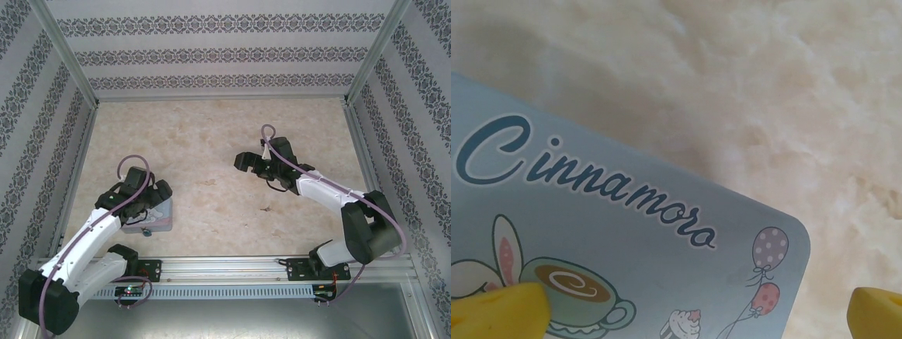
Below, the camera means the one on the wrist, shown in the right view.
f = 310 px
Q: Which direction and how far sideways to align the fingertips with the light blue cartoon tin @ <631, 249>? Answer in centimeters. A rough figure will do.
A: left by 2
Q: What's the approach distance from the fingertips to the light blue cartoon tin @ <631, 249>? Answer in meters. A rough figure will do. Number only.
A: 0.01
